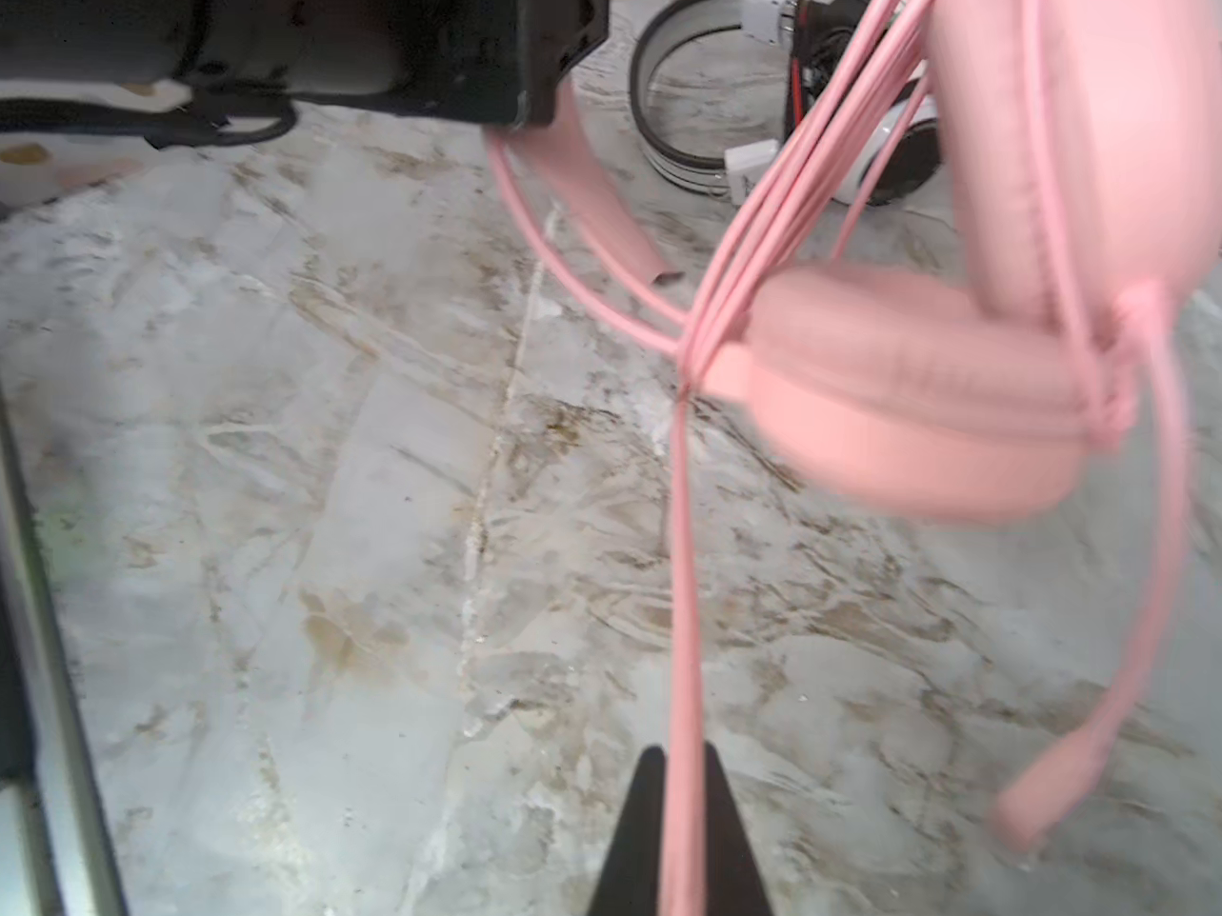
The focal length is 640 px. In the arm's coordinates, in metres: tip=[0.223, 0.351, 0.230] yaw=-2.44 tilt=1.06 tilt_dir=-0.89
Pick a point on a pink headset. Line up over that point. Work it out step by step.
Pink headset: pixel (943, 400)
Going straight down, the gripper lands at: (650, 837)
Offset right in the picture: about 0.063 m
Offset up in the picture: about 0.073 m
Picture right, in the arm's axes = (cos(yaw), sin(yaw)) = (cos(-2.44), sin(-2.44)) = (-0.764, -0.645)
Picture up, in the arm's axes = (-sin(yaw), cos(yaw)) = (0.645, -0.764)
Move = offset right * picture right + offset up * picture up = 0.063 * (-0.764, -0.645) + 0.073 * (0.645, -0.764) = (-0.001, -0.096) m
New position = tip + move = (0.223, 0.351) + (-0.001, -0.096) = (0.222, 0.255) m
Distance to move = sqrt((-0.001)^2 + (-0.096)^2) = 0.096 m
Already lined up (within 0.02 m)? 0.096 >= 0.02, so no
